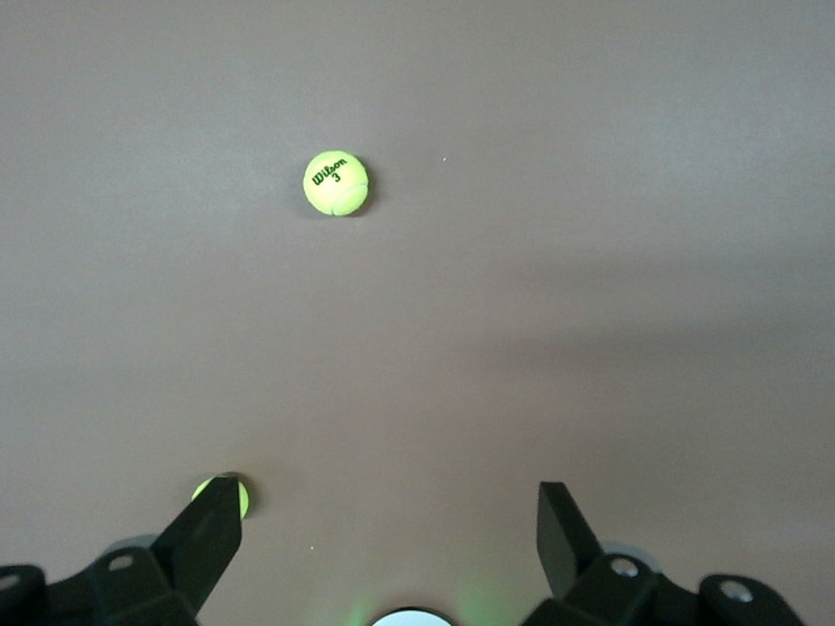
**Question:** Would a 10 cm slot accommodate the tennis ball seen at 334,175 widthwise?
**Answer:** yes

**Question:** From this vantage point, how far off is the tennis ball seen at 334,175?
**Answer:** 52.1 cm

